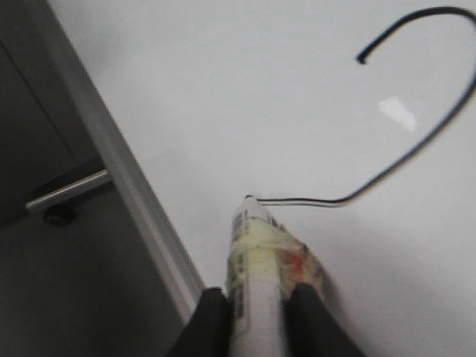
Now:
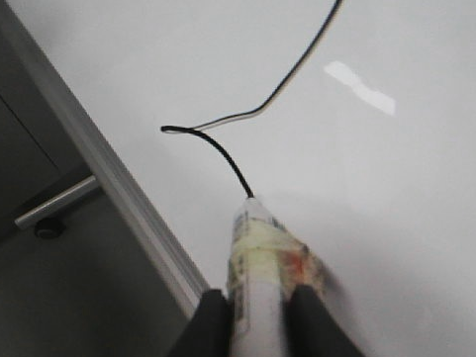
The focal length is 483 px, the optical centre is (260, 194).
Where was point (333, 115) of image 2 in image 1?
[430, 214]
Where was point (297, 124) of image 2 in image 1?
[380, 212]
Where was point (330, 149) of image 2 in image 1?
[420, 254]
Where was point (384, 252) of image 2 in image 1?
out of view
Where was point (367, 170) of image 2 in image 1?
[469, 293]
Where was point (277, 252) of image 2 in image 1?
moved
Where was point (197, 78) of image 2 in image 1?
[257, 127]
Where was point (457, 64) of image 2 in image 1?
out of view
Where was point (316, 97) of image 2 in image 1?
[409, 186]
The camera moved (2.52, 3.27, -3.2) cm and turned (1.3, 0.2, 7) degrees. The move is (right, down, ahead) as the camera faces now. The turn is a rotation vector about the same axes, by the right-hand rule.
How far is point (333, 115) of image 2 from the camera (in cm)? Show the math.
Same point in image 1: (430, 214)
Lens distortion: small
Corrected for the turn = (430, 214) rotated by (-1.3, -0.2, -7) degrees = (430, 204)
Parallax in x = 430 - 333 = 97 px
Pixels from centre = 430 - 260 = 170 px
Depth = (focal length * move right - pixels from centre * move ahead) / parallax = (483 * 2.52 - 170 * (-3.2)) / 97 = (1217.16 - (-544)) / 97 = 1761.16 / 97 = 18.2 cm
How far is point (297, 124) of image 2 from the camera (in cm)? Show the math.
Same point in image 1: (380, 212)
Lens distortion: small
Corrected for the turn = (380, 212) rotated by (-1.3, -0.2, -7) degrees = (380, 208)
Parallax in y = 208 - 124 = 84 px
Pixels from centre = 208 - 194 = 14 px
Depth = (focal length * move down - pixels from centre * move ahead) / parallax = (483 * 3.27 - 14 * (-3.2)) / 84 = (1579.41 - (-44.8)) / 84 = 1624.21 / 84 = 19.3 cm
